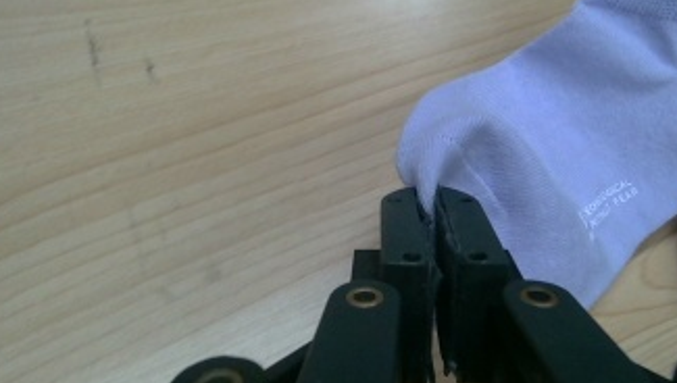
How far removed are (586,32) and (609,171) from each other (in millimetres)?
51

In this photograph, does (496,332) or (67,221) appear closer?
(496,332)

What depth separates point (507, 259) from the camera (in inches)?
2.97

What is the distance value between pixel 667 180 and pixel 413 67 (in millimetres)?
115

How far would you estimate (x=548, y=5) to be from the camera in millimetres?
235

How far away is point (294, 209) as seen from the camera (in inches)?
6.82

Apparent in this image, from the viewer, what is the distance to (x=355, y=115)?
19.5 centimetres

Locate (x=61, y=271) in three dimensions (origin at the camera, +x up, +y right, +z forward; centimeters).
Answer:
(-2.7, -9.3, 16.0)

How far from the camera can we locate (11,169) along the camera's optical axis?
7.05 inches

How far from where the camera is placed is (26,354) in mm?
147

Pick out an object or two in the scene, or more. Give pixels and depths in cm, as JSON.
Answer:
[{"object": "pale lilac sock", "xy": [605, 138], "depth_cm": 15.9}]

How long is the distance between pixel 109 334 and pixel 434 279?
0.115 m

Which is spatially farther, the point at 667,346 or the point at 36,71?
the point at 36,71

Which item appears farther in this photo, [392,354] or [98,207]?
[98,207]

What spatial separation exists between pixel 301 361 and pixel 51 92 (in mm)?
181

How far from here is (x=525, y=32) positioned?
0.735 feet

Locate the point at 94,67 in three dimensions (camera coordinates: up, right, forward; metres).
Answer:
(0.053, -0.104, 0.204)

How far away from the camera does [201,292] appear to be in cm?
15.7
